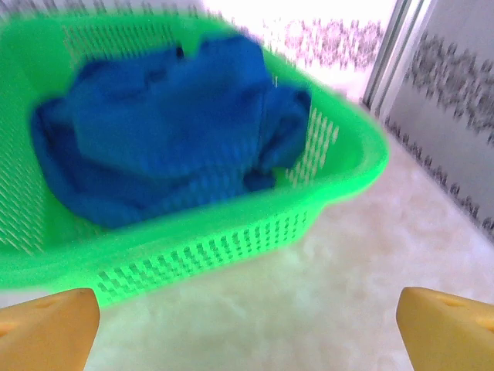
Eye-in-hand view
### To centre the basket at x=345, y=135, which direction would be productive to pan, left or right?
Right

### Sharing only one half of the picture, left or right, which half would mostly leave out the blue cloth at x=155, y=134?
Right

